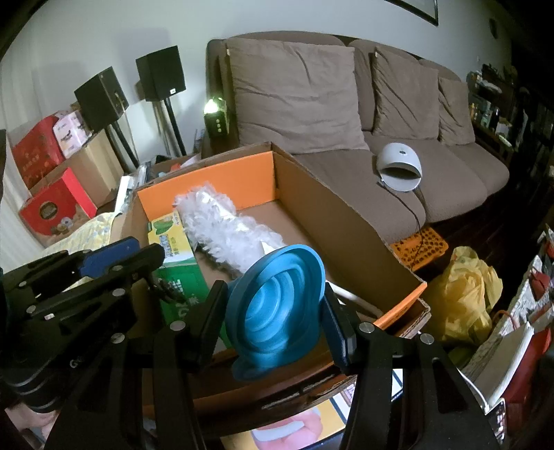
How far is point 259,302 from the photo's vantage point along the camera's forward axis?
115 millimetres

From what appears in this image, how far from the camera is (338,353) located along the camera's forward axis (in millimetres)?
74

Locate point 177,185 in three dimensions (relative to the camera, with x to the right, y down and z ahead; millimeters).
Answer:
(-147, -69, 306)

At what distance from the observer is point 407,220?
0.57 metres

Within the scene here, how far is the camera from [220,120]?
510mm

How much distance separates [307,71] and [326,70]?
92 millimetres

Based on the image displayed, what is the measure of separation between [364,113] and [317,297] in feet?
3.42

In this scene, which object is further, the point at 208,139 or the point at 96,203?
the point at 96,203

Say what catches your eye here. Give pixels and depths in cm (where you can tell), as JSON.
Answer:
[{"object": "blue collapsible funnel", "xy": [277, 311], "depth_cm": 11.5}, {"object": "orange crate", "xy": [418, 249], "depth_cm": 76.9}, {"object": "brown sofa", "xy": [450, 180], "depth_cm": 67.3}, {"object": "yellow bag", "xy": [464, 290]}]

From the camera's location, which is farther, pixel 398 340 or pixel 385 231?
pixel 385 231

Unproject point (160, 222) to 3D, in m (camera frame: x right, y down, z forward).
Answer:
(-0.169, -0.010, 0.293)

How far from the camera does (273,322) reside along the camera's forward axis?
11.3cm

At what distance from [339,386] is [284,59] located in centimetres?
92.6

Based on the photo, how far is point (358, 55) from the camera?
27.50 inches

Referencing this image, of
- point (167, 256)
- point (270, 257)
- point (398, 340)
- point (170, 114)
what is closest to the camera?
point (398, 340)

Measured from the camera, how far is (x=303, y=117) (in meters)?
0.71

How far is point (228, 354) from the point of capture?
0.17m

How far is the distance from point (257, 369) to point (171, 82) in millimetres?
953
